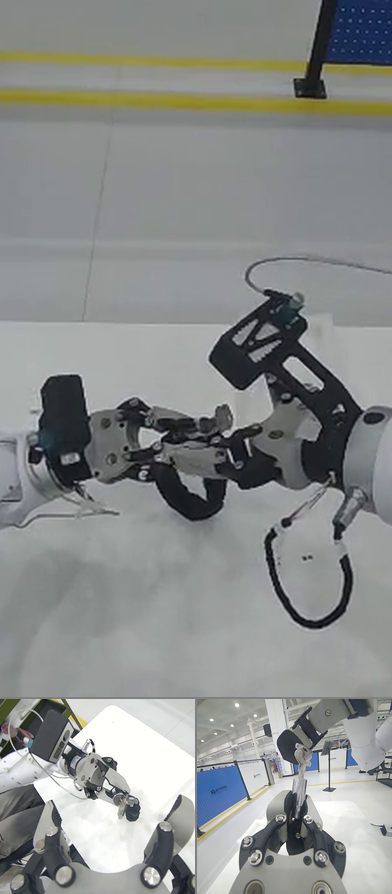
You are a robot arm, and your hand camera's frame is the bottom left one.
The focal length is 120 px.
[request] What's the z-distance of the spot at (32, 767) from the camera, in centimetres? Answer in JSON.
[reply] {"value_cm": 30.7}
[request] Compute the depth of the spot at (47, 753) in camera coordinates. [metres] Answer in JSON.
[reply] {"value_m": 0.173}
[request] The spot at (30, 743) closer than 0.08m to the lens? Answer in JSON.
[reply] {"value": false}
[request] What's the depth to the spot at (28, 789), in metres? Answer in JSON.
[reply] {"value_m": 0.794}
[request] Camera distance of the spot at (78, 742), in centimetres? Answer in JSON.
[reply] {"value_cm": 59.4}
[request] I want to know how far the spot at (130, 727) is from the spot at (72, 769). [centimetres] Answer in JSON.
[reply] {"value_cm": 41.7}
